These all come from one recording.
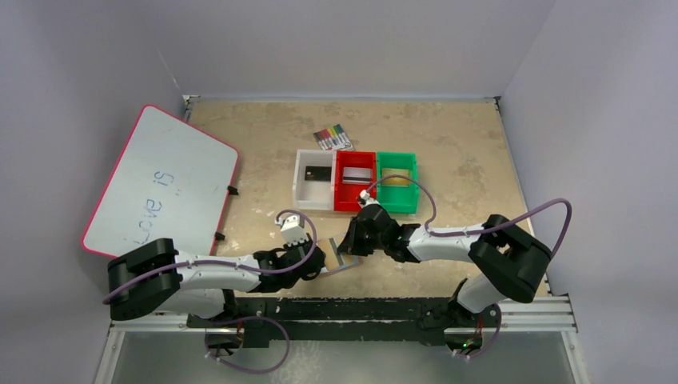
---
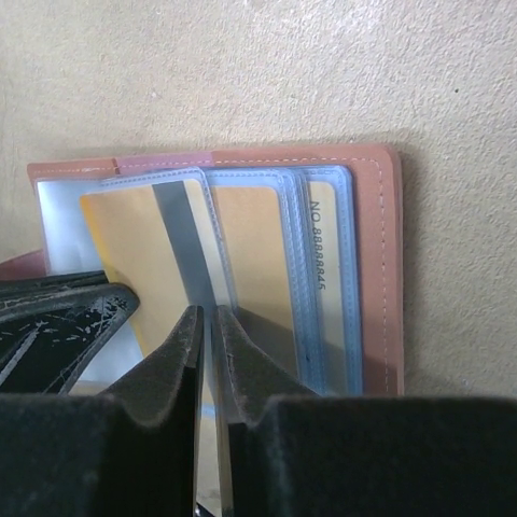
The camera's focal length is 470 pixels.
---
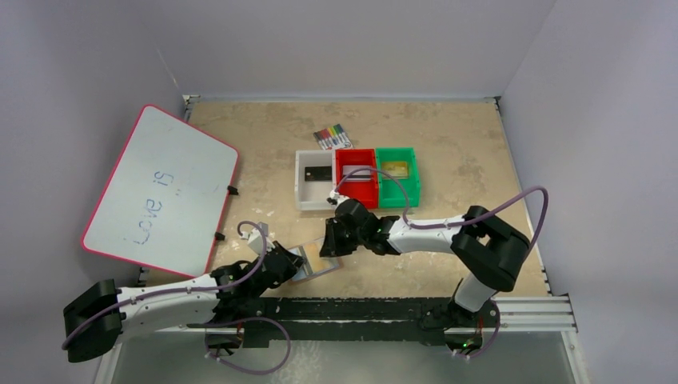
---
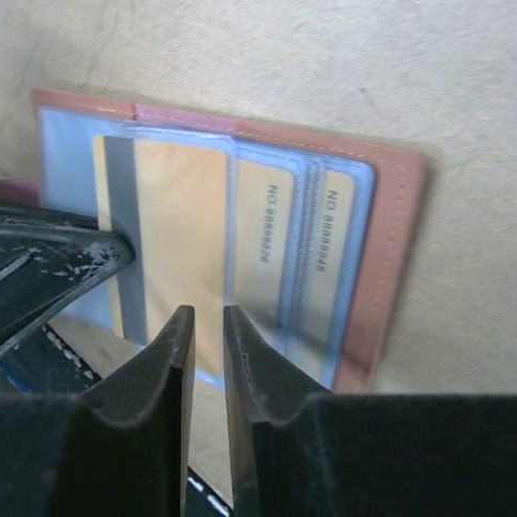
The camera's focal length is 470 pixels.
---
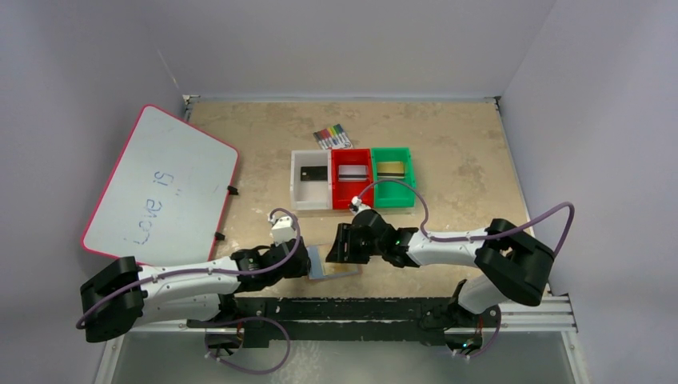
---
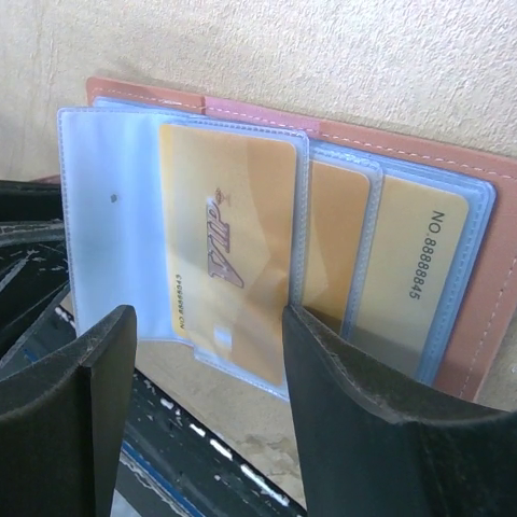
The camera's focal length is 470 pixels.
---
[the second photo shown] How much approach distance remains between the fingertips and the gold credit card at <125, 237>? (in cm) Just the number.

3.2

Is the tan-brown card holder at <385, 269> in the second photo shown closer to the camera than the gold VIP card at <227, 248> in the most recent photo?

yes

